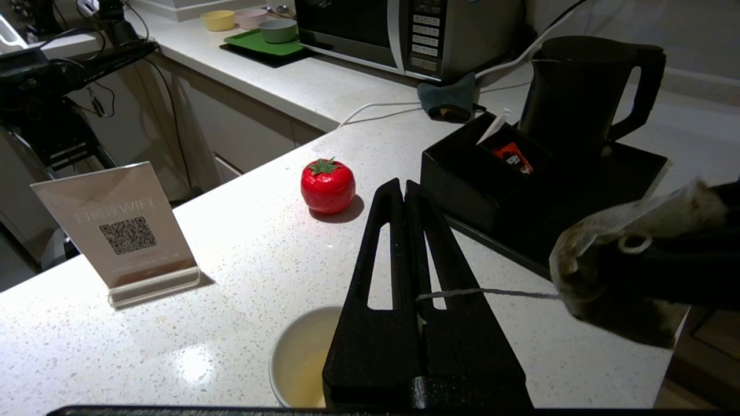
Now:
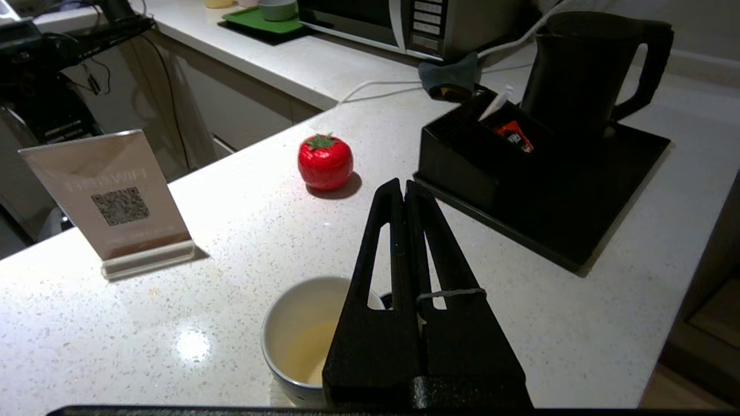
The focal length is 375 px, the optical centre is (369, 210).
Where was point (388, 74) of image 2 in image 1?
[387, 95]
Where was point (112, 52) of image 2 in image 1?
[115, 75]
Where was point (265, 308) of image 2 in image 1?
[271, 335]
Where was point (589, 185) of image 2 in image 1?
[588, 205]
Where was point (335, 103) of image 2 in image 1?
[336, 124]
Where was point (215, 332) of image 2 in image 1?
[221, 360]
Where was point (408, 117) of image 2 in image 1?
[408, 138]
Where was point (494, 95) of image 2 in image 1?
[492, 117]
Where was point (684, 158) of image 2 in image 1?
[682, 176]
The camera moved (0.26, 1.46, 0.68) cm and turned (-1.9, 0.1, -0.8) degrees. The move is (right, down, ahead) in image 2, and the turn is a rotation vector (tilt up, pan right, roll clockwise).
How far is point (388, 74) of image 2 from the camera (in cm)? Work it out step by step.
Match in image 1: (387, 95)
Lens distortion: small
Without the rotation = (387, 95) rotated by (1.9, -0.1, 0.8) degrees = (388, 82)
Disparity in y = 82 - 74 = 8 px, too small to triangulate
Estimated depth ≈ 82.3 cm
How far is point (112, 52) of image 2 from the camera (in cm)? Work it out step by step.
Match in image 1: (115, 75)
Lens distortion: small
Without the rotation = (115, 75) rotated by (1.9, -0.1, 0.8) degrees = (113, 57)
Disparity in y = 57 - 52 = 5 px, too small to triangulate
Estimated depth ≈ 135.3 cm
